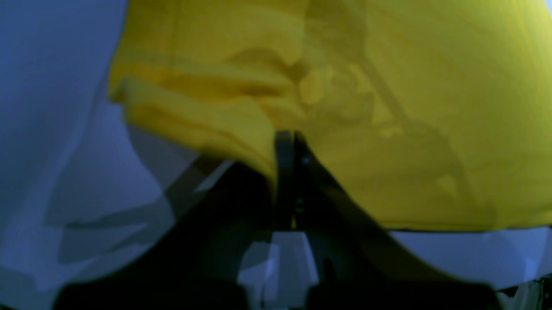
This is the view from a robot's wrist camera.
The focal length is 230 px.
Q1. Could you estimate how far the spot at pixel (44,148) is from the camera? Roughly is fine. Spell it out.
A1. eighty-eight millimetres

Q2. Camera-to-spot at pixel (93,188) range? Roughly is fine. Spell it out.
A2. ninety-three millimetres

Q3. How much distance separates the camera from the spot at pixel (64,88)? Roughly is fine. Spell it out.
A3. ninety-two millimetres

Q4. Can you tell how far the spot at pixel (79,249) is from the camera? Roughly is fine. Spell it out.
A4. eighty-nine millimetres

